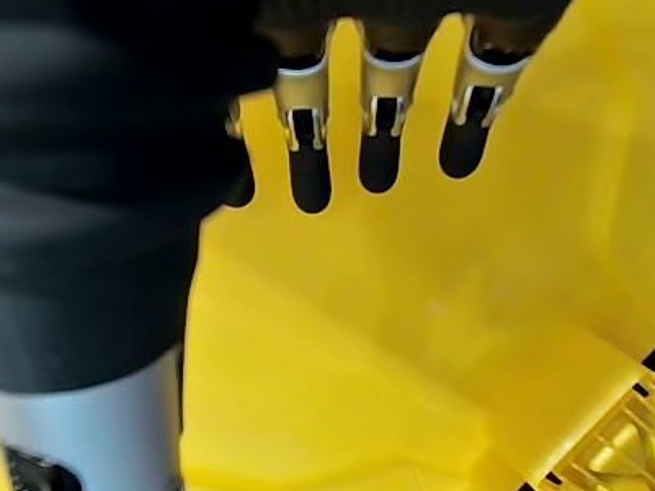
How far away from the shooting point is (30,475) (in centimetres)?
7.2

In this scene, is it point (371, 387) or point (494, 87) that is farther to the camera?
point (371, 387)

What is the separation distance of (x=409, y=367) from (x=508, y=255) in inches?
2.90

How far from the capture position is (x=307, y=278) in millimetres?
228

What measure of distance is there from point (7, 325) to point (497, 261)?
23.1 centimetres

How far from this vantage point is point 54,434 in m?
0.069

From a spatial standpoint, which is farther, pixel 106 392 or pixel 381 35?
pixel 381 35

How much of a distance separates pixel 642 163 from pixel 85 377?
0.278 metres

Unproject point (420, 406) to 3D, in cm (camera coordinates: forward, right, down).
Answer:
(26.9, 4.9, 8.5)

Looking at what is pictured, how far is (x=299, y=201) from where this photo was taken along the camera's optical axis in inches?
7.65

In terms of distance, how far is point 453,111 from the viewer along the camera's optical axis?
6.37 inches

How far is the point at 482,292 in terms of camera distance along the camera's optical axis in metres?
0.262

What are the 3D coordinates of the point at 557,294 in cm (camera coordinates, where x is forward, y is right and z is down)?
(26.7, 11.5, 2.5)

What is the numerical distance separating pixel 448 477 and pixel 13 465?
0.255m

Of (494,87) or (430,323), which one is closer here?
(494,87)

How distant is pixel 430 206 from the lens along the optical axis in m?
0.235

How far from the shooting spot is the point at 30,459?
0.231 ft
